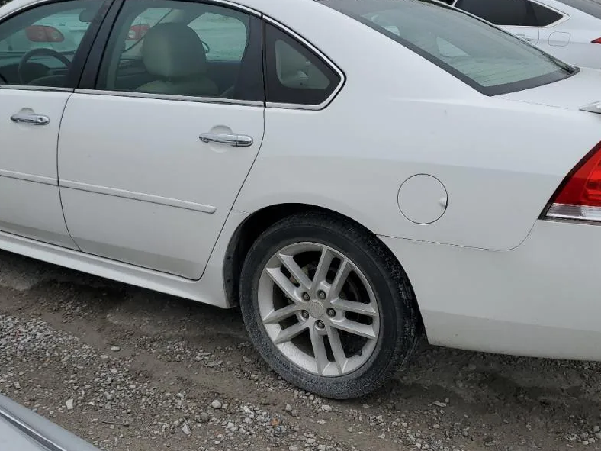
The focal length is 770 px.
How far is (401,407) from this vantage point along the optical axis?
3039 mm

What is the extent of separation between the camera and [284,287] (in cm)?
301

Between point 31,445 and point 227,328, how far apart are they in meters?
2.19

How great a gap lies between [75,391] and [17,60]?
5.45ft

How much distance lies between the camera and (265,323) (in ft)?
10.2

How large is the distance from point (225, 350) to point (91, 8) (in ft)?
5.53

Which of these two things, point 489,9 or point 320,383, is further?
point 489,9

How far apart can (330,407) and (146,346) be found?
0.94 metres

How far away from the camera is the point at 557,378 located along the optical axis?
10.7 ft

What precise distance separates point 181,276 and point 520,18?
6.80 meters

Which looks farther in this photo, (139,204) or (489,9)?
(489,9)

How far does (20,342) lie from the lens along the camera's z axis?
11.4 ft

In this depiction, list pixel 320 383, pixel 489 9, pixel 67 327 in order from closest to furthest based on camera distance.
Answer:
1. pixel 320 383
2. pixel 67 327
3. pixel 489 9

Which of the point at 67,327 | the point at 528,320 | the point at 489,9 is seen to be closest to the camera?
the point at 528,320

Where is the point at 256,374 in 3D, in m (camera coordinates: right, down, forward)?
(-0.19, 0.62, 3.25)

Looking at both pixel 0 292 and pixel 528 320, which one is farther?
pixel 0 292

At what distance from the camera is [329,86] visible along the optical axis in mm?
2841

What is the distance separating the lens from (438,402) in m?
3.08

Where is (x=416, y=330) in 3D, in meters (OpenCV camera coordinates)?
(0.43, 0.39, 2.86)

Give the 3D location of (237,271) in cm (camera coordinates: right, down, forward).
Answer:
(-26, 19, 320)

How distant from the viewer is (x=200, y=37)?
324 cm

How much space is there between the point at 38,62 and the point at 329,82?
159 cm

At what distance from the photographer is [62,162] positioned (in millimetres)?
3380
